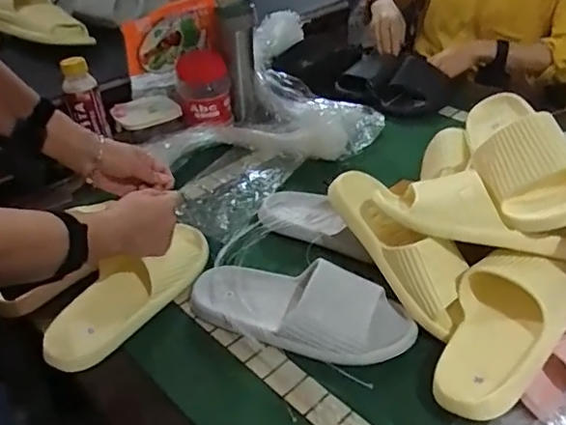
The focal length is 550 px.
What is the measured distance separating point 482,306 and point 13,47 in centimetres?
98.0

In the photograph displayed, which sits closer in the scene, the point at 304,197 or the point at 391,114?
the point at 304,197

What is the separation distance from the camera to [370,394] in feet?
1.887

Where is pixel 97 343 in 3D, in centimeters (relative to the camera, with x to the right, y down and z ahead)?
(-20.6, 14.5, 61.2)

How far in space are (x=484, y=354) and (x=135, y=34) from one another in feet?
2.415

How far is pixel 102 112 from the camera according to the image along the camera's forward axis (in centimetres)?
94.9

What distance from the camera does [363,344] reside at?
1.960ft

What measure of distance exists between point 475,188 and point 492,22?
27.21 inches

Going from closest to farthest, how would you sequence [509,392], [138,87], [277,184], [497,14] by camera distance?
[509,392]
[277,184]
[138,87]
[497,14]

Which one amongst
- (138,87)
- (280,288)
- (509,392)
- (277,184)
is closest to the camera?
(509,392)

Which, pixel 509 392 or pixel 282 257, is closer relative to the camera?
pixel 509 392

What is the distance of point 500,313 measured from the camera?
58.6cm

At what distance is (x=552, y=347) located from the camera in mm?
546

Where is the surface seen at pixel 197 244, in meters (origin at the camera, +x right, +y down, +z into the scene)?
(-0.114, 0.043, 0.737)

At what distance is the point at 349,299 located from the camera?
2.002ft

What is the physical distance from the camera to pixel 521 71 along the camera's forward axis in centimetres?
112.1

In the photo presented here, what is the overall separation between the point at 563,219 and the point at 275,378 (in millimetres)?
345

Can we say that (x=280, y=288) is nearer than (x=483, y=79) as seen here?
Yes

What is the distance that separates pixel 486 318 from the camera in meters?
0.588

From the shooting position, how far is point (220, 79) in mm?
980

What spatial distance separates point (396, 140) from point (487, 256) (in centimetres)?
40.3

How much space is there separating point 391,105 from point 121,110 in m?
0.503

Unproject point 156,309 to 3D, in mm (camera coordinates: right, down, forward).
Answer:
(-151, 116, 659)
